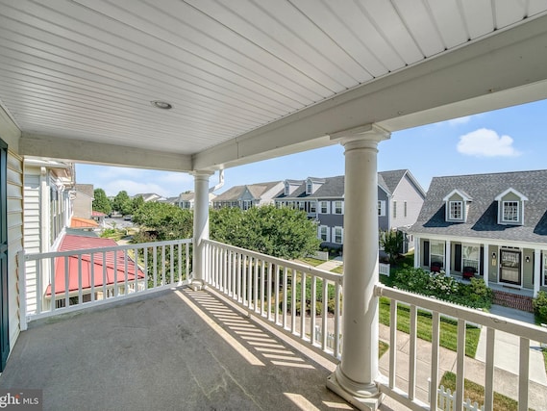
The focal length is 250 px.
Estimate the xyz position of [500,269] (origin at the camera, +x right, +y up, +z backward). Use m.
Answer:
(6.57, -1.83, -6.83)

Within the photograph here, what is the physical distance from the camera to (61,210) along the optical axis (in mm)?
8004

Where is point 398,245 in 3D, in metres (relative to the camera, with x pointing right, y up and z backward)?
(4.73, -1.52, -9.07)

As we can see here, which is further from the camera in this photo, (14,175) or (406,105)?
(14,175)

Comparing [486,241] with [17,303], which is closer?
[17,303]

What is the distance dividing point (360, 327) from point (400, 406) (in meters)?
0.64

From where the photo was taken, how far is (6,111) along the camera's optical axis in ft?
7.85

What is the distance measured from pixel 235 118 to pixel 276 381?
2.42 m

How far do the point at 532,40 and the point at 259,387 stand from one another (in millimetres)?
2758

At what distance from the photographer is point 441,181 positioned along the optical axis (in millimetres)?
8856

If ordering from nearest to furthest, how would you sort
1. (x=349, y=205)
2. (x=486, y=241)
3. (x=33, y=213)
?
(x=349, y=205) < (x=33, y=213) < (x=486, y=241)

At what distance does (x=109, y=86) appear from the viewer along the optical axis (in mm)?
1859

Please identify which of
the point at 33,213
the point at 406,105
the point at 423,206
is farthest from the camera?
the point at 423,206

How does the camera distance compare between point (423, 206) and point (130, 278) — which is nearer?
point (130, 278)

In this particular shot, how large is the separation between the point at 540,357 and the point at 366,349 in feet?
14.0

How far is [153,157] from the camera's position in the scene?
13.0 feet

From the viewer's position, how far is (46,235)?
4.95 meters

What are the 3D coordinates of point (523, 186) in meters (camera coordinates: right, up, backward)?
(6.29, 0.49, -5.91)

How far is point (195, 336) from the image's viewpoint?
9.14 feet

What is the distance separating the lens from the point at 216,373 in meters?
2.18

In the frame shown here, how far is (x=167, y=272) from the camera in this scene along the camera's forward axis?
10176 mm

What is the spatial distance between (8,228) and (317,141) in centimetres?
320

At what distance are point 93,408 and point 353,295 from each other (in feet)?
6.79
